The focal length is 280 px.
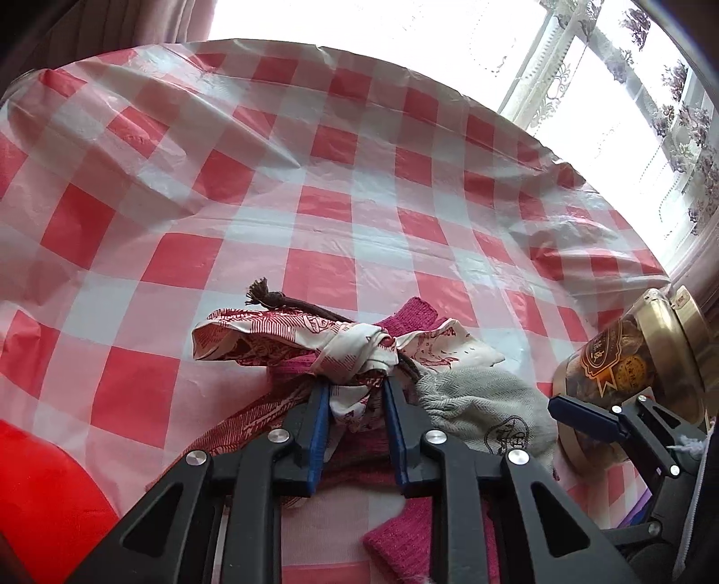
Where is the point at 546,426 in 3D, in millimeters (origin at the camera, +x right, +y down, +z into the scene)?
(131, 80, 144)

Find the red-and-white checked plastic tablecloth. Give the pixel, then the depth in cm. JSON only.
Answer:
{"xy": [313, 179], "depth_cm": 29.0}

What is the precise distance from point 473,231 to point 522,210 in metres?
0.137

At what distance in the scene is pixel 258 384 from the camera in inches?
5.77

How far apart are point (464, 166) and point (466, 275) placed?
209 millimetres

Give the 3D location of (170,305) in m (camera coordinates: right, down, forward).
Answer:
(-0.123, -0.003, 0.156)

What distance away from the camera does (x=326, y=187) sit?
288mm

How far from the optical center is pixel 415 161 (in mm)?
339

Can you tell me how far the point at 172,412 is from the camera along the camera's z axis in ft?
0.394

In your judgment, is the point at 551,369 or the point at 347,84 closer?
the point at 551,369

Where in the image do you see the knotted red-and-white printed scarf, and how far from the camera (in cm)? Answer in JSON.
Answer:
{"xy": [351, 351], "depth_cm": 11.0}

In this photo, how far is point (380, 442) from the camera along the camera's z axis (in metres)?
0.126

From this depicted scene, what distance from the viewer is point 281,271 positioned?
0.202 metres

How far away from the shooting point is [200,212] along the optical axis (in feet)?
0.701

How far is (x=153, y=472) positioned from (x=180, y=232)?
0.182 m

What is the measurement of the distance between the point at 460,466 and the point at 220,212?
256mm

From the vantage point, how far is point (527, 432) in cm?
13.9

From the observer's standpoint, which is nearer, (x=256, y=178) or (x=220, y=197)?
(x=220, y=197)

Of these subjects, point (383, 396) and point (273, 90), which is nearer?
point (383, 396)
